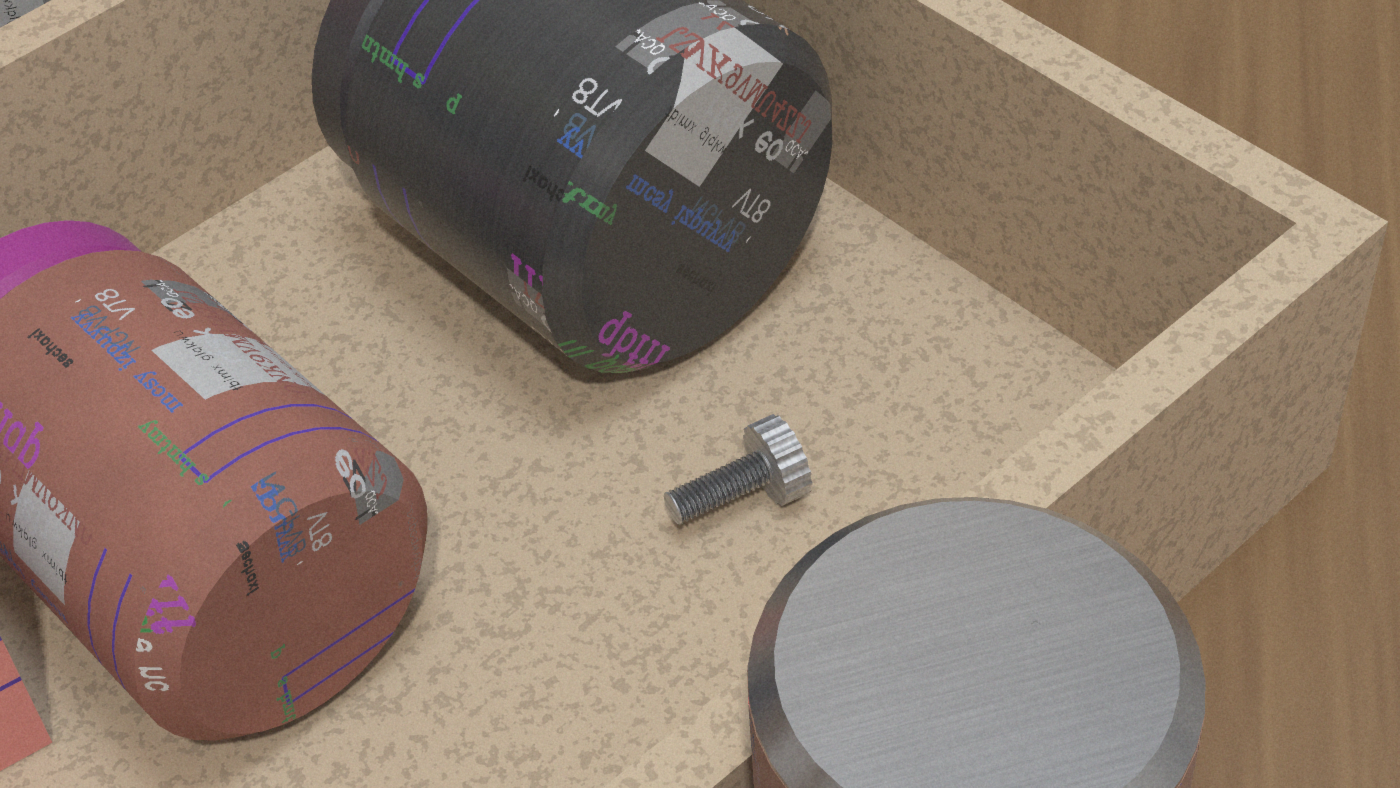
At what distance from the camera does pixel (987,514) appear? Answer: Approx. 0.340 m.
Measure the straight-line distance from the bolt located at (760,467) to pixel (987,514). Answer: Approx. 0.151 m.
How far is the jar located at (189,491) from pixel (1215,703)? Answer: Approx. 0.210 m.
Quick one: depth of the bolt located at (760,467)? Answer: Approx. 0.488 m.
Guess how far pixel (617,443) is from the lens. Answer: Approx. 0.511 m.
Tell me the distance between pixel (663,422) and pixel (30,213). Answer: Approx. 0.157 m.
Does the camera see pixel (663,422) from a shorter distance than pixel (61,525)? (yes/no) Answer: No.
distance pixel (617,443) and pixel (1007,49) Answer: Approx. 0.124 m.
